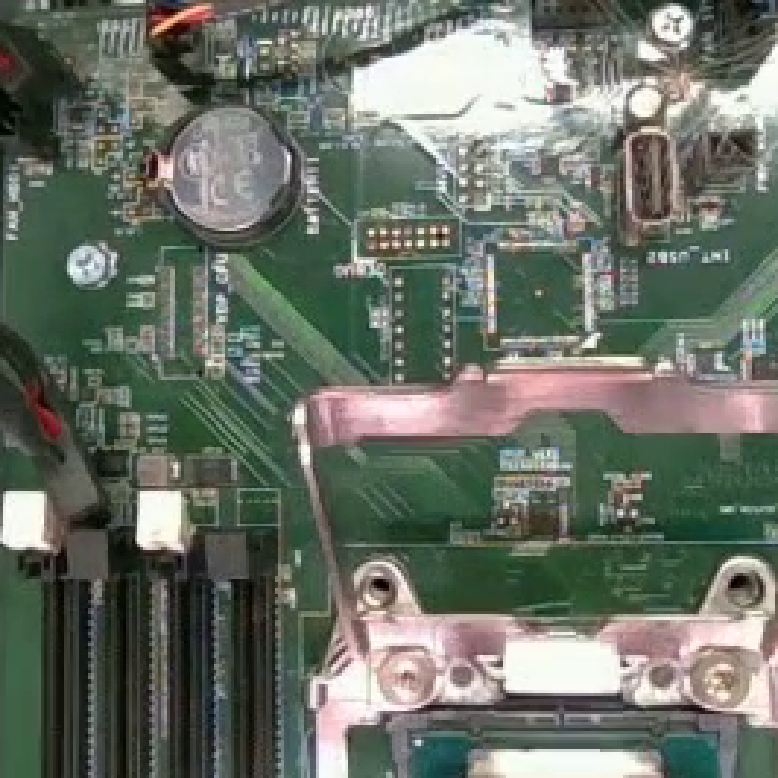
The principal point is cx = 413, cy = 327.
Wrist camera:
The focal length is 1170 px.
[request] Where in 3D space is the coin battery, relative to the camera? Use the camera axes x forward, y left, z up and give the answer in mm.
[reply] (183, 29, 24)
